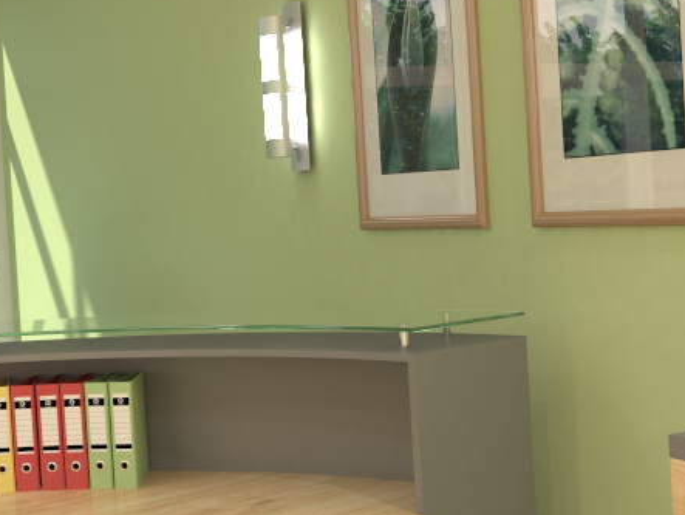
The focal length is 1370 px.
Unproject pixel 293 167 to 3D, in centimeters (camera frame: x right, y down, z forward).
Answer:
(-17, -31, 478)

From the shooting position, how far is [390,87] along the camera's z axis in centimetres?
424

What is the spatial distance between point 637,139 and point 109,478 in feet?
5.22

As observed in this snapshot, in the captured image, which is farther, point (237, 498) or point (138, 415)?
point (138, 415)

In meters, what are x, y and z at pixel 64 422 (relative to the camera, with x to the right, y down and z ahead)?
(-0.74, 0.44, 3.59)

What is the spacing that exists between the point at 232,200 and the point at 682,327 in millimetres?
2481

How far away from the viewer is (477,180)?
12.6 feet

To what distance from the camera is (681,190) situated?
3173 millimetres

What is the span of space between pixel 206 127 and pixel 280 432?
83.3 inches

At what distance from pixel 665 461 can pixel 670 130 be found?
77cm

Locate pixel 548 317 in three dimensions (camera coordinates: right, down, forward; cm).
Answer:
(53, 16, 364)

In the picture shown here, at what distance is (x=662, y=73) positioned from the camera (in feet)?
10.5

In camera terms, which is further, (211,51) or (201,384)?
(211,51)

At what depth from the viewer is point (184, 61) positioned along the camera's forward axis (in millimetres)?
5666

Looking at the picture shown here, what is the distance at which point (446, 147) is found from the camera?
3996 millimetres

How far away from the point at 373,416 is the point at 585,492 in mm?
567

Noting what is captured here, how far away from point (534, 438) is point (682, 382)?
61 centimetres

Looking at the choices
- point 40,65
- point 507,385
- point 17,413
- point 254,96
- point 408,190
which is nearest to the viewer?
point 507,385

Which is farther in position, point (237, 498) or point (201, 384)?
point (201, 384)

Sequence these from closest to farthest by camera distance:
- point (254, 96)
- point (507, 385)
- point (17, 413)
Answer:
point (507, 385) → point (17, 413) → point (254, 96)

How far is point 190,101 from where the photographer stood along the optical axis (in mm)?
5639

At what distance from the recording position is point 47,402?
11.8 feet

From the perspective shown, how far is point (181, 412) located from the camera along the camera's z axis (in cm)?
378
